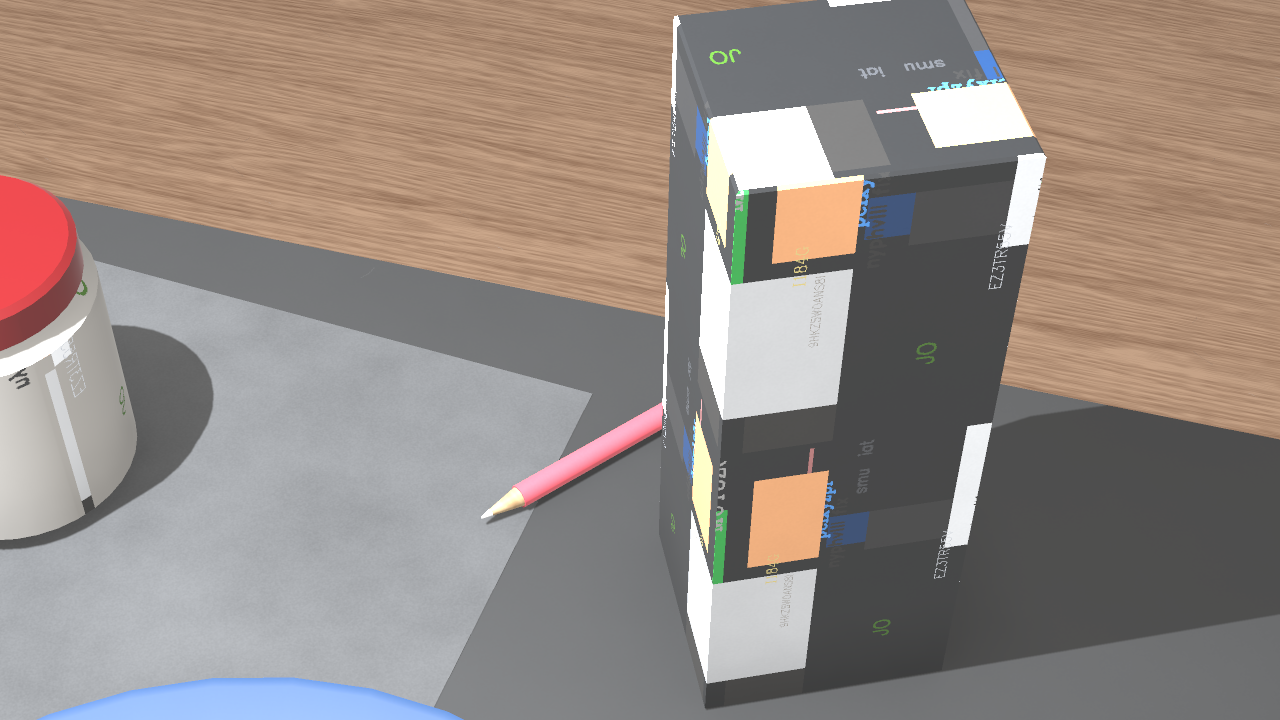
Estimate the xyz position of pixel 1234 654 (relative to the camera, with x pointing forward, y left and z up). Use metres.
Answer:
(0.611, -0.179, -0.089)

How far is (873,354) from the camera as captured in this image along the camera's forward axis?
1.629ft

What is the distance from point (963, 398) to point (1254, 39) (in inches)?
63.33

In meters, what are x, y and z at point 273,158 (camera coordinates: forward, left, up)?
(1.858, 0.337, 0.185)

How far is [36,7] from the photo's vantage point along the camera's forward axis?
2.014m

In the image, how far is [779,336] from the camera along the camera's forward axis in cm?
48.5

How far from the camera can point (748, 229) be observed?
0.458 meters

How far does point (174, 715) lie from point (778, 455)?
0.616 ft

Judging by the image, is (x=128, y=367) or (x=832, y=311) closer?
(x=832, y=311)

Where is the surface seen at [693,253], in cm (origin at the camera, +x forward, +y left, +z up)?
(51.2, -1.4, 2.7)

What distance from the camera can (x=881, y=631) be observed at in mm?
583

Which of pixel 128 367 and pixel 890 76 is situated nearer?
pixel 890 76

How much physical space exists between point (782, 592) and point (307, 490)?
0.174 m

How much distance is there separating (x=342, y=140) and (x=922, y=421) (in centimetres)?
142.0

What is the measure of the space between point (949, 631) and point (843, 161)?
0.187 m

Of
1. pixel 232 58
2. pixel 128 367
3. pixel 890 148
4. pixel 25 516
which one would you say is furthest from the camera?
pixel 232 58

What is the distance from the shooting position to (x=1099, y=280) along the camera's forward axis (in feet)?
5.770

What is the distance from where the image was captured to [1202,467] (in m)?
0.662

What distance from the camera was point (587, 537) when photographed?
2.097ft

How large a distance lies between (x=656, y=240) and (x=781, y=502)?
1.265 metres

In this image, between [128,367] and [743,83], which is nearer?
[743,83]

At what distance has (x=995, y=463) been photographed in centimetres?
66.2

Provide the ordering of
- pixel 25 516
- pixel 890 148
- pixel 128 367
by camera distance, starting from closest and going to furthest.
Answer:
1. pixel 890 148
2. pixel 25 516
3. pixel 128 367
